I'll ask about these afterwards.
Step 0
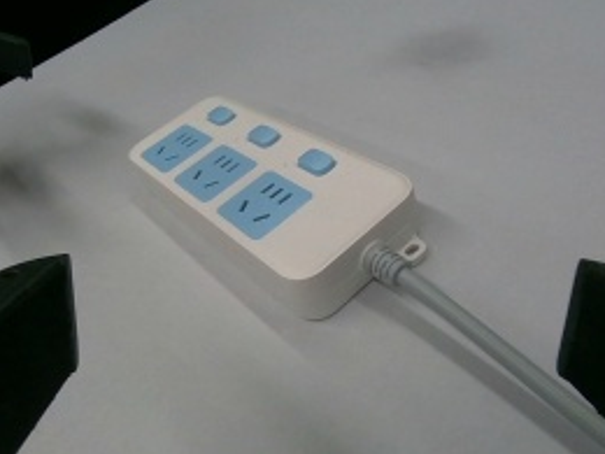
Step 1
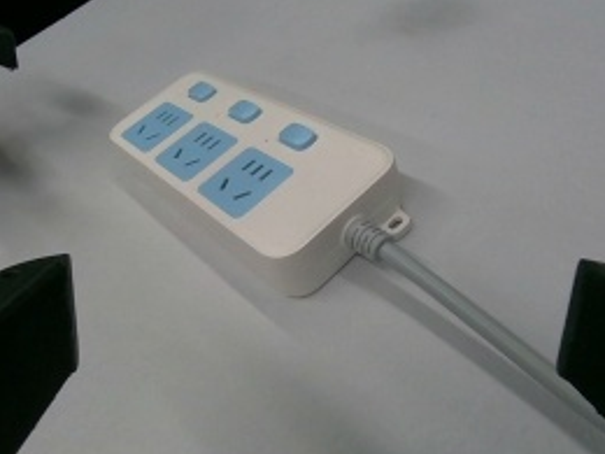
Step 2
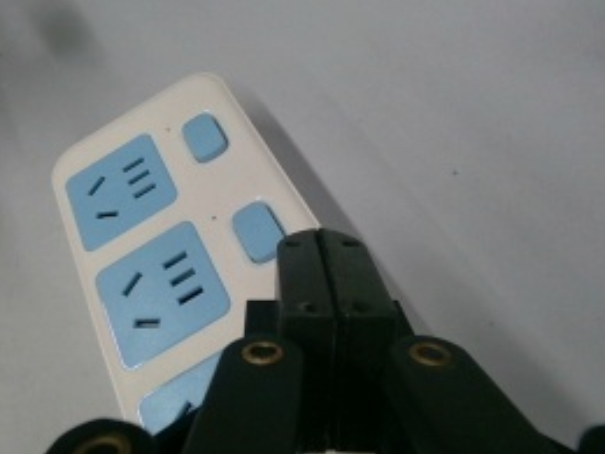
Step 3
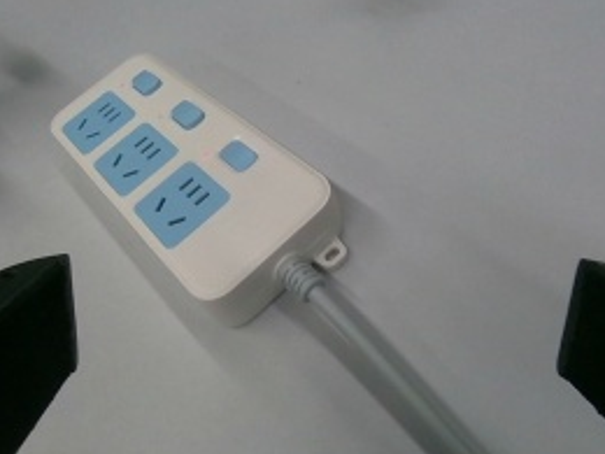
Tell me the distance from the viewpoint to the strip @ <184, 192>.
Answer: about 9 inches
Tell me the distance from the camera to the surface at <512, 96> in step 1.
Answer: about 10 inches
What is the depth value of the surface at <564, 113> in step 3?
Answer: about 9 inches
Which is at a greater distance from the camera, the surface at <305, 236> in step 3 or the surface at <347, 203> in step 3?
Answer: the surface at <347, 203> in step 3
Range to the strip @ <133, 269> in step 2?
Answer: about 6 inches
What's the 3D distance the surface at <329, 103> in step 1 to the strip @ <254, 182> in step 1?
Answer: about 4 inches
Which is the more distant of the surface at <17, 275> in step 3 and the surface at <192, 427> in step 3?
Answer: the surface at <192, 427> in step 3
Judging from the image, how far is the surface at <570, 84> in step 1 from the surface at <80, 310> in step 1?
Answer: about 10 inches
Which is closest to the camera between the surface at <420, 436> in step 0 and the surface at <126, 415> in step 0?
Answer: the surface at <420, 436> in step 0
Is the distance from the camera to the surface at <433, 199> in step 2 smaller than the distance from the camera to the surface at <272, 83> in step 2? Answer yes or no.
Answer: yes
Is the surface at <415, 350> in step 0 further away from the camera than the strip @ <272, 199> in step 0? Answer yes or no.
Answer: no
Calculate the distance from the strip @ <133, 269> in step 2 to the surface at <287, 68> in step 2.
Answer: about 4 inches
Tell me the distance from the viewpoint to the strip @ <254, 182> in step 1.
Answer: about 9 inches
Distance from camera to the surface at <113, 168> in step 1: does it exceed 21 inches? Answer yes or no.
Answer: no
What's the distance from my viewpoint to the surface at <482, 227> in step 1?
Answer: about 8 inches
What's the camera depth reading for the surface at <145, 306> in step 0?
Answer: about 10 inches
